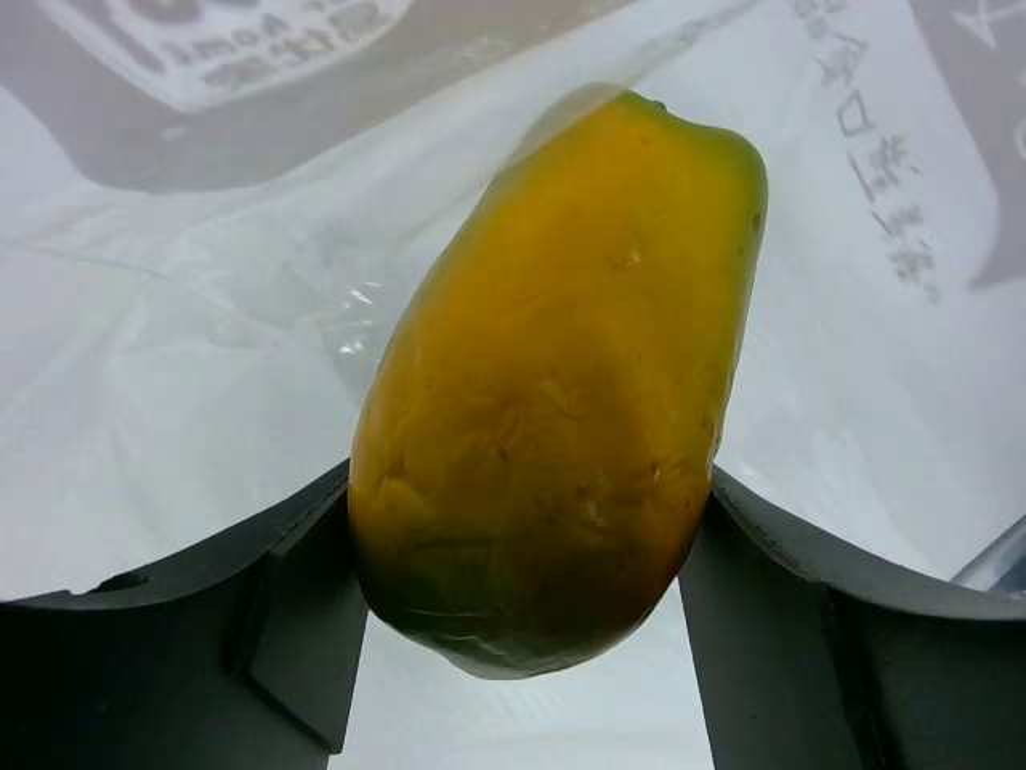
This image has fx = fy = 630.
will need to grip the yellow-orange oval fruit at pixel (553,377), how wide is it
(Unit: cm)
5.6
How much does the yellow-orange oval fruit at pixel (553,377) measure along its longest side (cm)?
9.9
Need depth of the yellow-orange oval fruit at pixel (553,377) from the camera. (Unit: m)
0.091
